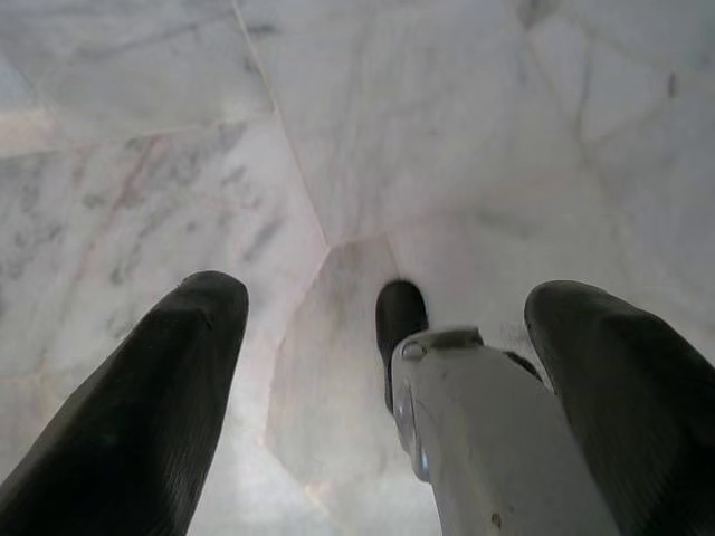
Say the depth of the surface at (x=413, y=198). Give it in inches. 25.5in
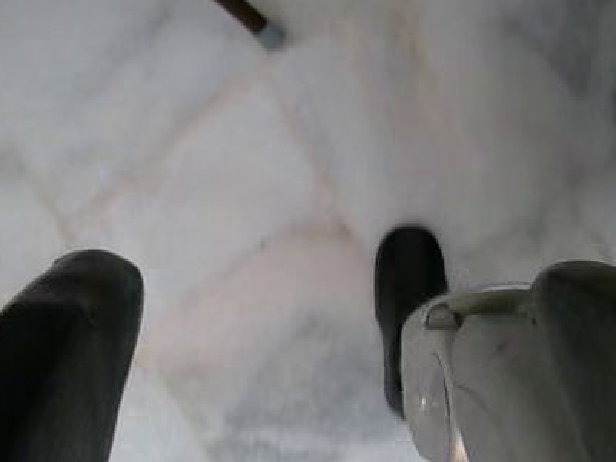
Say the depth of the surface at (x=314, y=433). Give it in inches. 25.2in
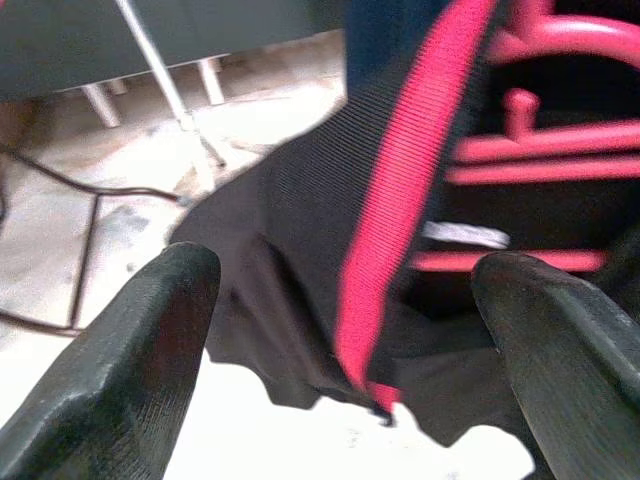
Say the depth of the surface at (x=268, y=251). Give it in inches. 7.6in
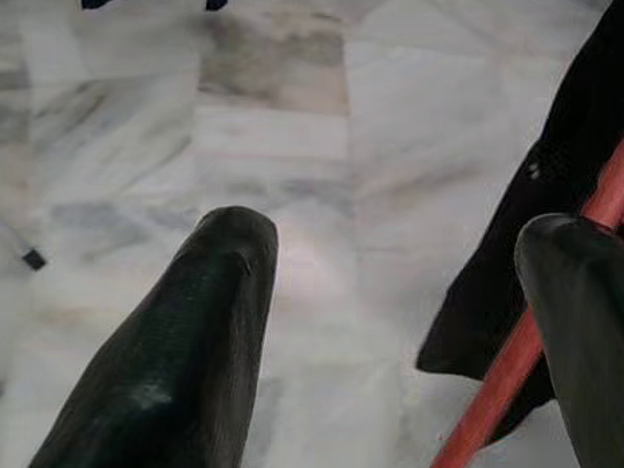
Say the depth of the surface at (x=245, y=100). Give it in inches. 43.0in
